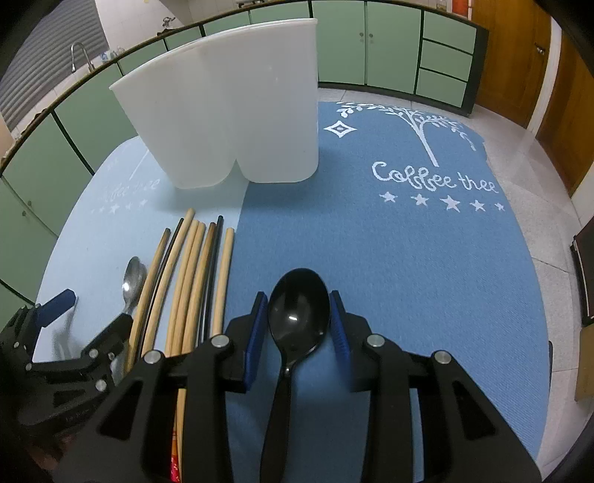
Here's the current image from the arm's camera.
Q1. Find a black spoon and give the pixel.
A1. x=299, y=316

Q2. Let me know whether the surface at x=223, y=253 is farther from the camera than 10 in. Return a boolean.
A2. False

